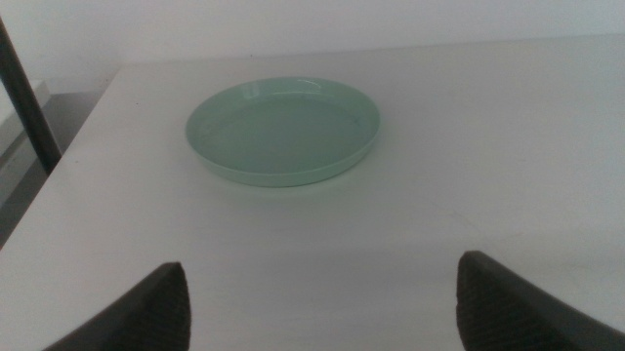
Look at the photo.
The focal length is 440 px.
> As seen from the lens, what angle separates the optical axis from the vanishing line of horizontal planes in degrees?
35
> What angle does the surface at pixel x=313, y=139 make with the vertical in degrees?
89
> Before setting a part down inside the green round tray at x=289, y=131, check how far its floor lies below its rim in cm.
1.6
